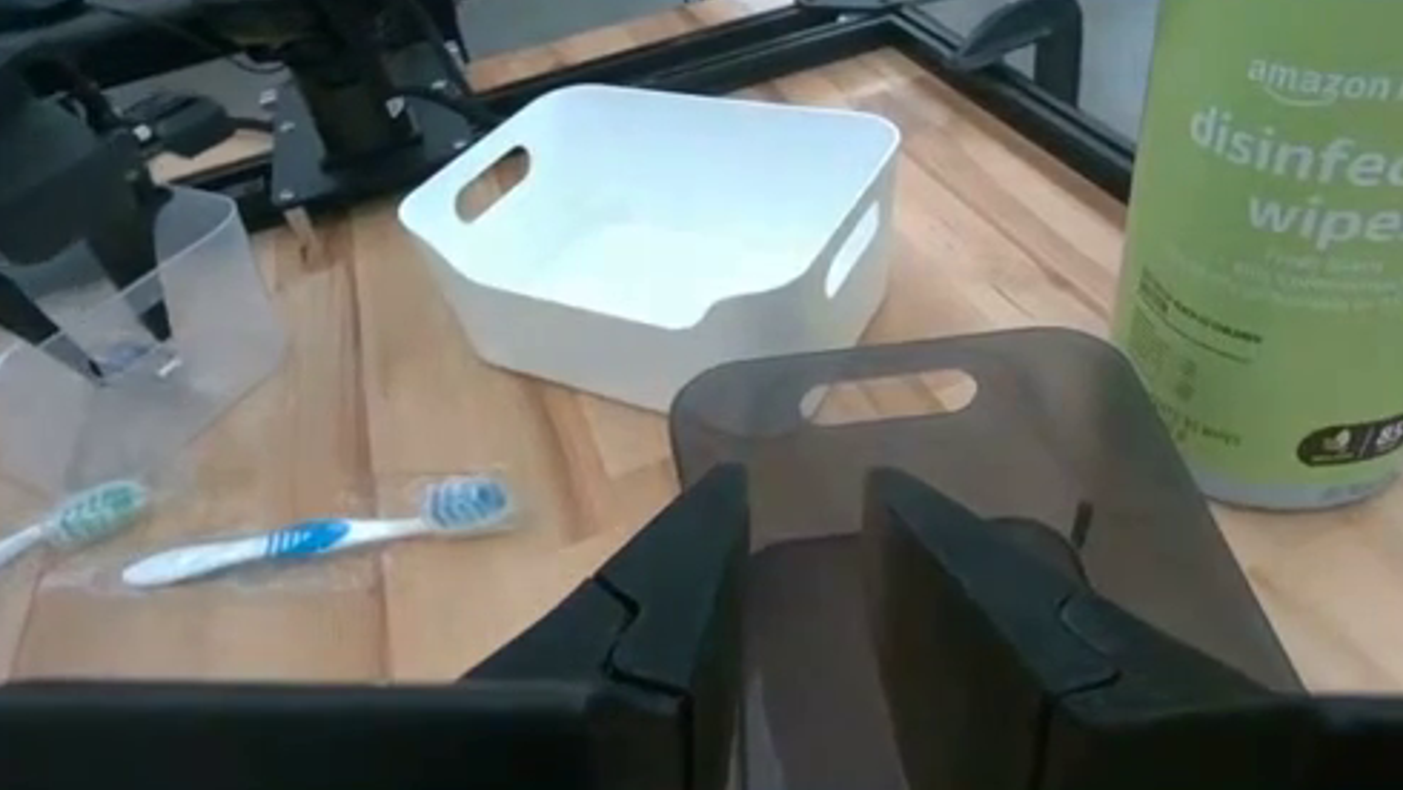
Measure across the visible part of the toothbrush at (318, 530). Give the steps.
True span ≈ 15.3 cm
Opposite edges: (144, 558), (509, 500)
Apparent span = √((509 − 144)² + (558 − 500)²) = 370 px
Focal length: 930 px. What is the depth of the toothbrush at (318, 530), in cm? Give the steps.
Distance = focal length × true span ÷ apparent span = 930 × 15.3 ÷ 370 = 38.5 cm
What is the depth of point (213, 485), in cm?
40.6
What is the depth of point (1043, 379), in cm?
29.6
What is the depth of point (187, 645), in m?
0.340
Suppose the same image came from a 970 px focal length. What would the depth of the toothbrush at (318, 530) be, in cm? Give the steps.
Distance = focal length × true span ÷ apparent span = 970 × 15.3 ÷ 370 = 40.1 cm
